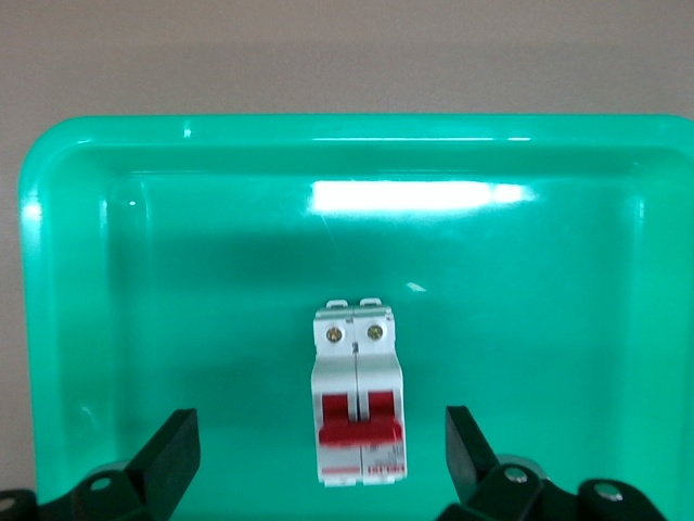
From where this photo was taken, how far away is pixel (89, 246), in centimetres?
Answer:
21.4 cm
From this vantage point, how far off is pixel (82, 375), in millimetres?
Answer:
214 mm
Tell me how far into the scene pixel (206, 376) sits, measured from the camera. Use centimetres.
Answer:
22.9 cm
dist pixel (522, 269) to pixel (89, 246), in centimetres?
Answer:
22.6 cm
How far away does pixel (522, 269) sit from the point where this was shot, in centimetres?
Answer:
22.2 cm
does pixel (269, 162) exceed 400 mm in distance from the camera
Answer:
nope
